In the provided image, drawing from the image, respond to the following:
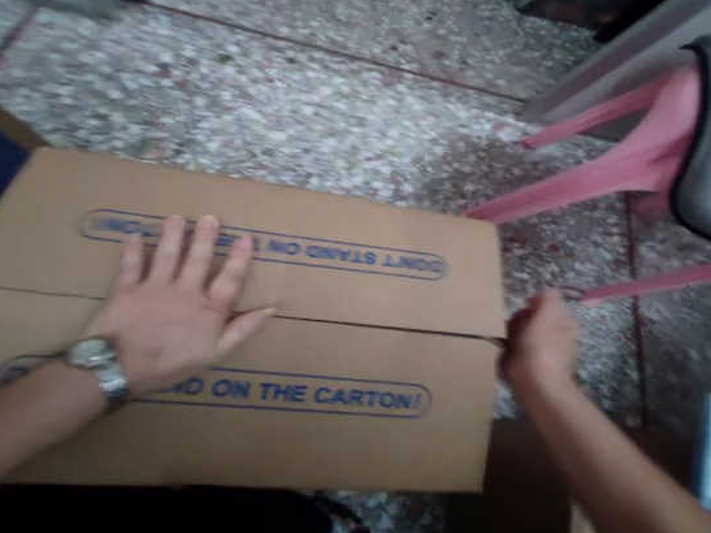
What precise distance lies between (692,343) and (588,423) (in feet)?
2.35

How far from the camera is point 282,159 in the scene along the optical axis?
68.6 cm

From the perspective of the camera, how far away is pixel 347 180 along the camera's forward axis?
27.62 inches

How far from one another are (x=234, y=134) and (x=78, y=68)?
278 mm

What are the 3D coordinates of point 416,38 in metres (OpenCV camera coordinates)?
(0.130, -0.653, 0.767)

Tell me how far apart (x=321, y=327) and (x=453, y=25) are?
0.93 meters

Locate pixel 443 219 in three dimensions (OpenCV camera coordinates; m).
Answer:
(0.086, -0.061, 0.390)

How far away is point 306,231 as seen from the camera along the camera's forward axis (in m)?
0.37

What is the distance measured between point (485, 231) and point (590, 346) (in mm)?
534

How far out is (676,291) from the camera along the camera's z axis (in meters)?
0.84

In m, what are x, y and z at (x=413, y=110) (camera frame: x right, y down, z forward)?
(0.116, -0.413, 0.749)

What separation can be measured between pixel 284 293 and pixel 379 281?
0.08 metres

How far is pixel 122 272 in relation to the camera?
32.3 cm

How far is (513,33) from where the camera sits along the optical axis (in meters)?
0.83

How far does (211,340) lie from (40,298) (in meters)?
0.12

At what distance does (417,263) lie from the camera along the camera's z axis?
0.38 metres

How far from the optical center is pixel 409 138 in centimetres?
73.6

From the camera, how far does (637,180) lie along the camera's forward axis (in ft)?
1.38
